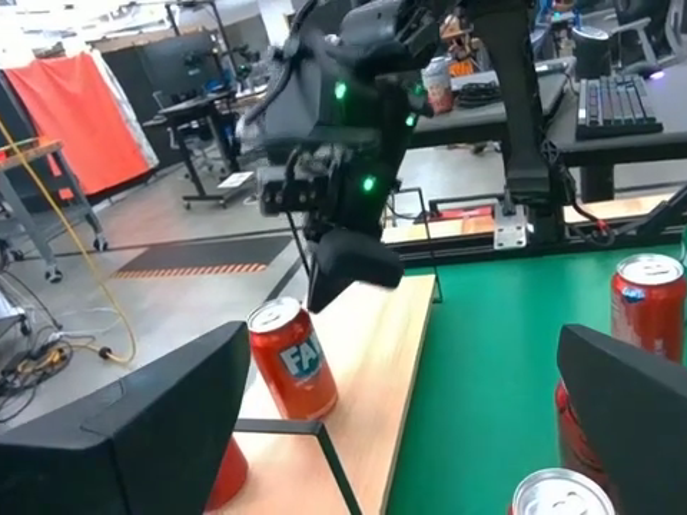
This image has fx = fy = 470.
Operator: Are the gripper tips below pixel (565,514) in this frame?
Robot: no
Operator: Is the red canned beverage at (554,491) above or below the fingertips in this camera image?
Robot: below
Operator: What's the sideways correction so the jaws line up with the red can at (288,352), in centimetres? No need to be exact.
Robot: left by 8
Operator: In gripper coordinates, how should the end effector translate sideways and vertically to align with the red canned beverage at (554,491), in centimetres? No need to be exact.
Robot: right by 10 / down by 17
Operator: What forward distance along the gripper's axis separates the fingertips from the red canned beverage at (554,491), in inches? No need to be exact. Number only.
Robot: 4
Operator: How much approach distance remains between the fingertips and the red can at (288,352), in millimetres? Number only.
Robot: 278
